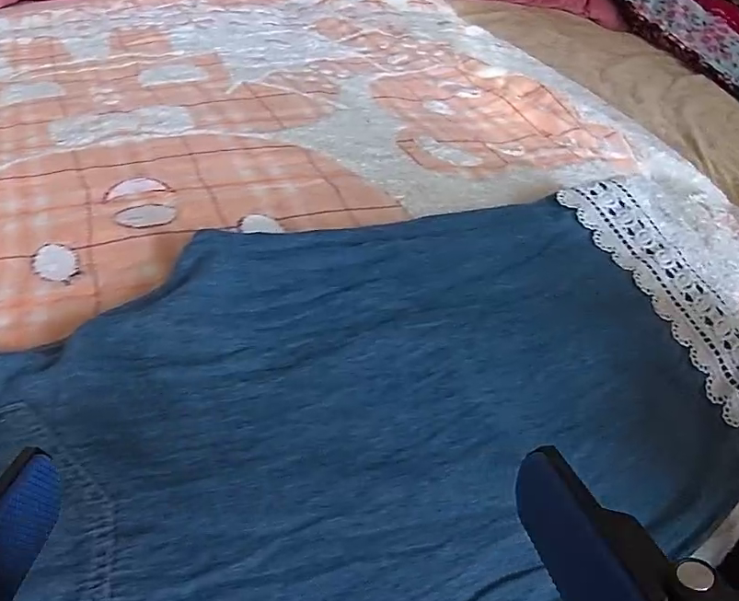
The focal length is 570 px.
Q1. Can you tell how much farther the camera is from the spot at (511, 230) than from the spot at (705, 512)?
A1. By about 10.0 cm.

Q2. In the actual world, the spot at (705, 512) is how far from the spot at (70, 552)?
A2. Looks like 26.9 cm.

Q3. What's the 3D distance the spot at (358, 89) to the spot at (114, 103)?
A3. I get 20.7 cm.

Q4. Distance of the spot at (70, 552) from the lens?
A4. The depth is 14.8 cm.

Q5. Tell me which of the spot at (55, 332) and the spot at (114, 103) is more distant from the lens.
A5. That would be the spot at (114, 103).

